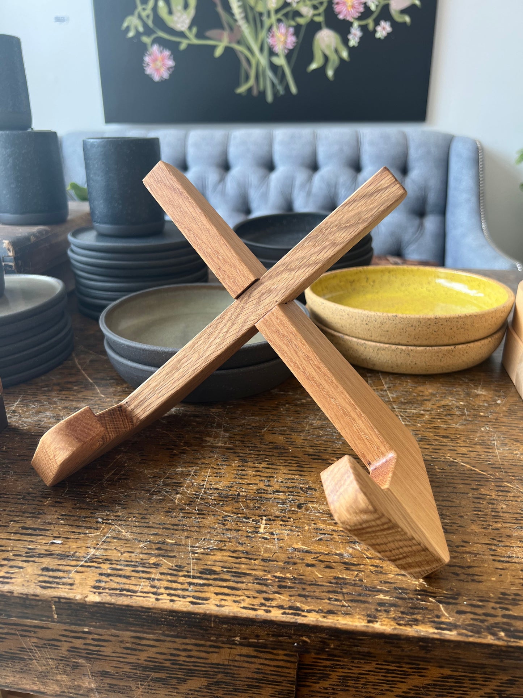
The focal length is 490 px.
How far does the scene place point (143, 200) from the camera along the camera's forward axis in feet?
2.40

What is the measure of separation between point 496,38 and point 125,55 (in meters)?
1.62

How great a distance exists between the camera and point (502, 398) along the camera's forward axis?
0.55m

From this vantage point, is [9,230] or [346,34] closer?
[9,230]

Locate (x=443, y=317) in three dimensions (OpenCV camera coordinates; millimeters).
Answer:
(199, -34, 540)

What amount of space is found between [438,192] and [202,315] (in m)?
1.72

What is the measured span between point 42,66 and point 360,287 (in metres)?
2.41

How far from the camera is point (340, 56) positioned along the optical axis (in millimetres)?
2115

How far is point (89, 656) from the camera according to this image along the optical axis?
0.35 metres

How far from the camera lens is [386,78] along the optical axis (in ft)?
6.97

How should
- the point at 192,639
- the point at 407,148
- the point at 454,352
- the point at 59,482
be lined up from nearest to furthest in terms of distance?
the point at 192,639 → the point at 59,482 → the point at 454,352 → the point at 407,148

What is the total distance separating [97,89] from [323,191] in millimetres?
1242

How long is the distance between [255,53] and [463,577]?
2.34 m

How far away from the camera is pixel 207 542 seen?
350mm

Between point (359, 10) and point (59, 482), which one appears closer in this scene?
point (59, 482)

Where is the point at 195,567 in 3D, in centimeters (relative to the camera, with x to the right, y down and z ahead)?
(-4, 15, 33)

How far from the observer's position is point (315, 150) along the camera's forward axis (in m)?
2.08

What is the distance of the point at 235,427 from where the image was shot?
49cm

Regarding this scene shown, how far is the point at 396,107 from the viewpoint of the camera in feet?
7.11

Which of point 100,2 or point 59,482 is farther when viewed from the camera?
point 100,2

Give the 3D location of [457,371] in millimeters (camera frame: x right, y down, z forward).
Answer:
(241, 28, 608)

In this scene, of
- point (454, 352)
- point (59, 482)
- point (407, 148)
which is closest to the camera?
point (59, 482)

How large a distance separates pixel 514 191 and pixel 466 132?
35cm
